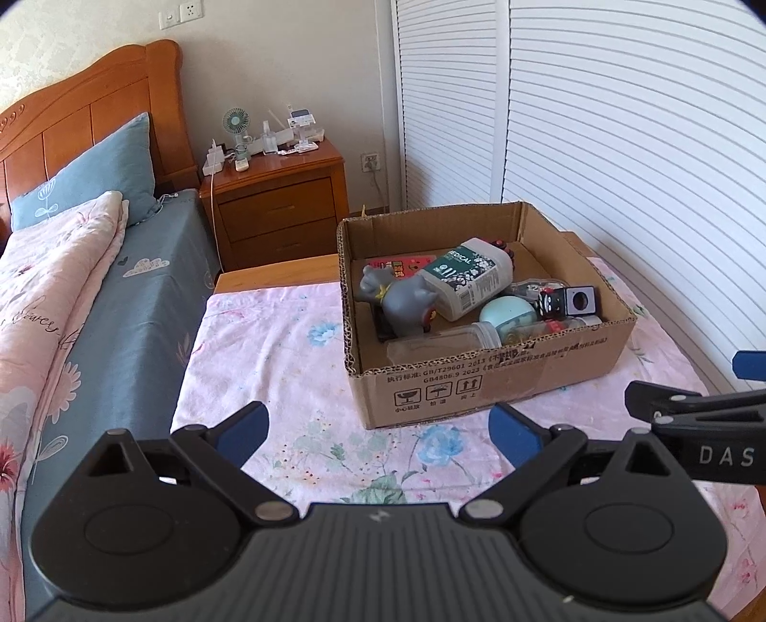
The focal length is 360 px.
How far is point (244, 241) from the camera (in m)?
1.133
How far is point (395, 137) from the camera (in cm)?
141.8
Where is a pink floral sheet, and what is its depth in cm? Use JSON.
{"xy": [272, 346], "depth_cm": 37.5}
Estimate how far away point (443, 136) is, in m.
1.058
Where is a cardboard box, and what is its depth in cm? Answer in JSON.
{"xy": [456, 385], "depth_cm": 26.2}
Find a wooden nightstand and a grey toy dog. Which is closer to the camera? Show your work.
Wooden nightstand: at (280, 210), depth ≈ 110.4 cm
Grey toy dog: at (405, 301), depth ≈ 30.7 cm
Comparison: 30.7 < 110.4
Closer to the camera: grey toy dog
